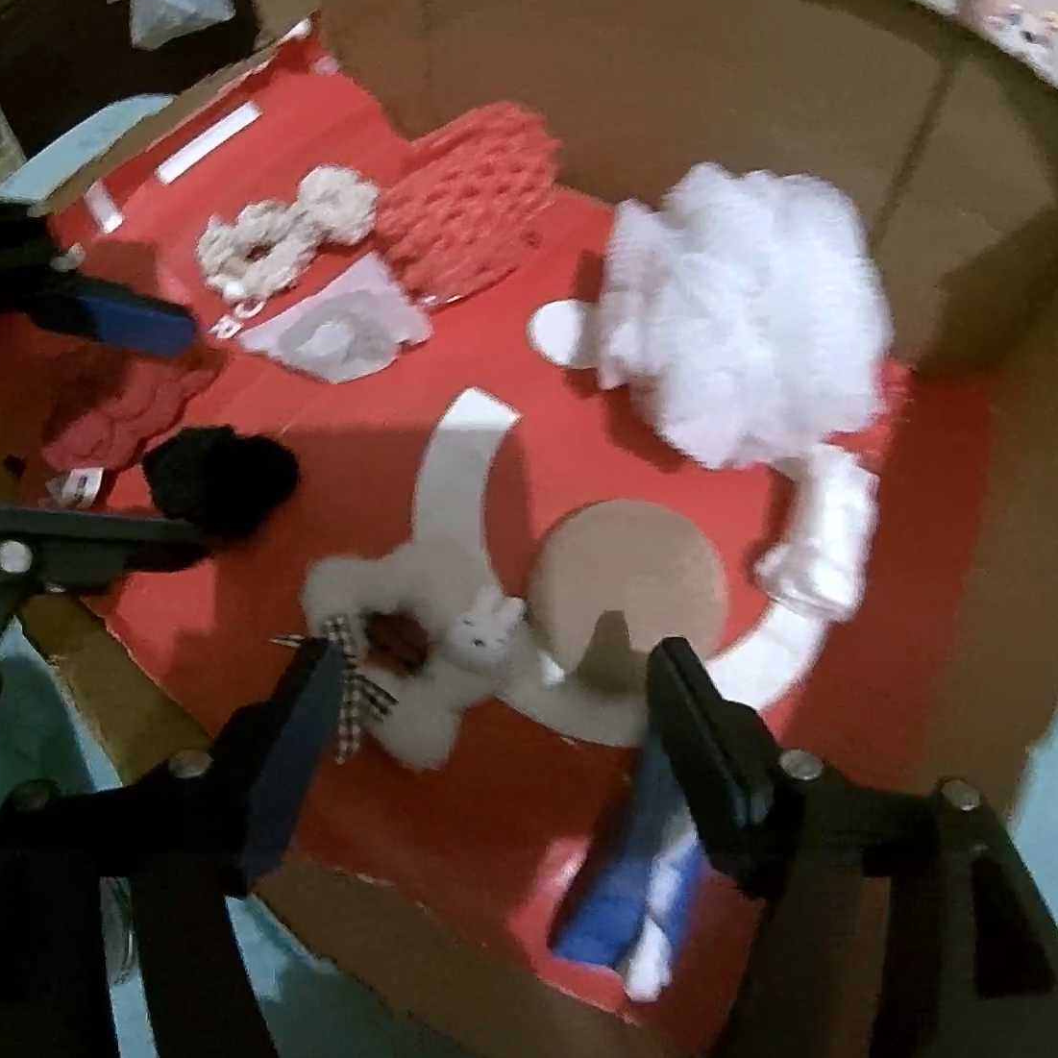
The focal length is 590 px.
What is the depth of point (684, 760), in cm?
9.0
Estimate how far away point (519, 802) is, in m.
0.137
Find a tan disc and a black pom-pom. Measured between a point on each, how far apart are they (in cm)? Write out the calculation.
Tan disc: at (627, 575), depth ~ 15.6 cm
Black pom-pom: at (215, 479), depth ~ 14.8 cm
Offset across the image ~ 11.4 cm
Depth offset = 15.6 - 14.8 = 0.8 cm
Distance = sqrt(offset across the image**2 + depth offset**2) = sqrt(11.4**2 + 0.8**2) = 11.4 cm
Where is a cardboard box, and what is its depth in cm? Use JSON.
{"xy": [664, 45], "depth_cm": 15.9}
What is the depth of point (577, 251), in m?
0.223
